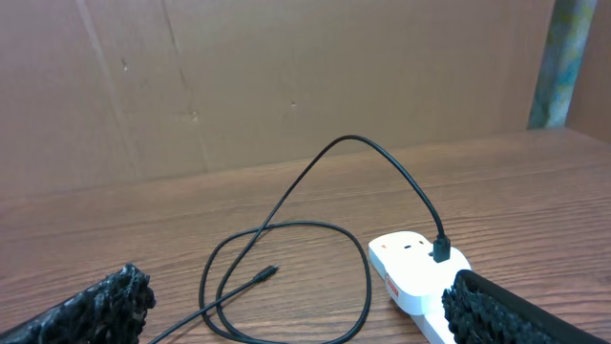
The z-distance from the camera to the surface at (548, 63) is 57.3 cm.
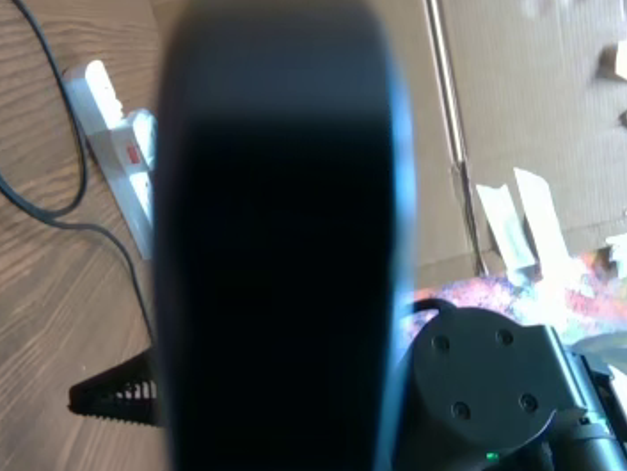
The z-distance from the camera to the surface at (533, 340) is 24.6 cm.
